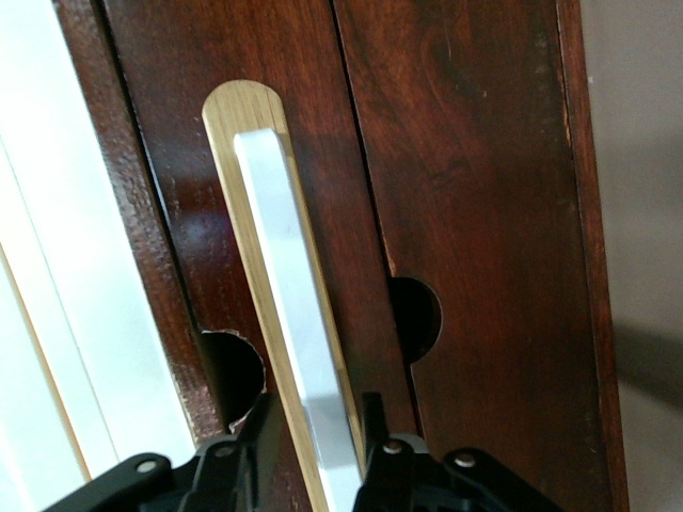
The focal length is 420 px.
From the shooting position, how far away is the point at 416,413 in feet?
0.631

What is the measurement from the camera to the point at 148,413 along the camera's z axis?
16.6 centimetres

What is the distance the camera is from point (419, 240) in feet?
0.582

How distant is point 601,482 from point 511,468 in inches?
2.38

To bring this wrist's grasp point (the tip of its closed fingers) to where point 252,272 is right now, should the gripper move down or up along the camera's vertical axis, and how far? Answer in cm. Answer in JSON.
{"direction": "up", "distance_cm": 4.8}

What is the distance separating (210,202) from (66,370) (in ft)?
0.280

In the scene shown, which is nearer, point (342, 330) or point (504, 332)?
point (342, 330)

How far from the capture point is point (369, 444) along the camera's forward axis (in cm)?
12.1

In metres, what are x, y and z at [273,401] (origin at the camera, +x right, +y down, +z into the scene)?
(-0.026, 0.052, 0.154)

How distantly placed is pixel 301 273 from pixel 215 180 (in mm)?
52

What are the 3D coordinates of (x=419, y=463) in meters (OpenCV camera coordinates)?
(0.020, 0.055, 0.112)

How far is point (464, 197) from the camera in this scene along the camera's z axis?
0.588ft

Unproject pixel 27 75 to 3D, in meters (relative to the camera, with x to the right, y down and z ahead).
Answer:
(-0.106, -0.062, 0.138)

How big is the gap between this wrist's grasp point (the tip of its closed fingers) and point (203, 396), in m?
0.046

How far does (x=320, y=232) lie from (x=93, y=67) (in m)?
0.097

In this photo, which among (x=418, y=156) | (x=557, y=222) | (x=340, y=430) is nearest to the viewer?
(x=340, y=430)

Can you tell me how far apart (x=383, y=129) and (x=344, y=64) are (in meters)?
0.029

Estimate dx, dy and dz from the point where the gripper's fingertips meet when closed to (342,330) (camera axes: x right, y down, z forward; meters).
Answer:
(0.011, -0.023, 0.013)

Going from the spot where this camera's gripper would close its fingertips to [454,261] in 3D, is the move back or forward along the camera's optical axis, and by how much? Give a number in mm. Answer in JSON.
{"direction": "forward", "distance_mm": 20}

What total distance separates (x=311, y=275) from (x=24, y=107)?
0.113 meters

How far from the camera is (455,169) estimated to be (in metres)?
0.176

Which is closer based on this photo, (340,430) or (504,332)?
(340,430)

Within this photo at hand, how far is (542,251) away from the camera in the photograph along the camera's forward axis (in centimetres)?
19.3

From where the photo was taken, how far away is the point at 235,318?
166 mm

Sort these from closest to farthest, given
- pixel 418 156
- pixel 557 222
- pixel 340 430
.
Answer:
pixel 340 430 < pixel 418 156 < pixel 557 222

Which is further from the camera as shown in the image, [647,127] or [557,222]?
[557,222]

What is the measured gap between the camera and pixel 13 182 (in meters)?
0.143
